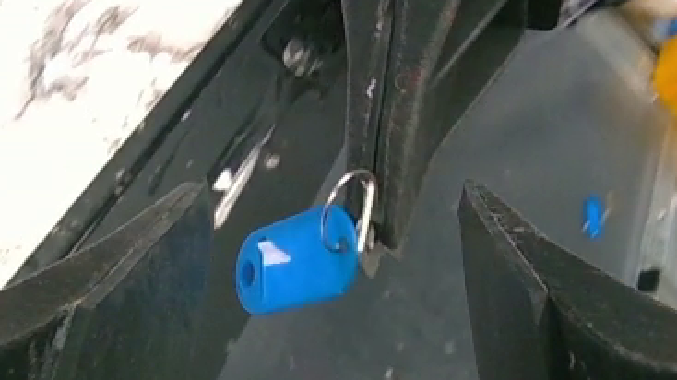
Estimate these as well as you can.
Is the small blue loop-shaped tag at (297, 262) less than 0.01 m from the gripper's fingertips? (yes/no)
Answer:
No.
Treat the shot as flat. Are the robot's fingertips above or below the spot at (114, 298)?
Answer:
Above.
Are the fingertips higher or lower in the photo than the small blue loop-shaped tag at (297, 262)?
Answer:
Higher.
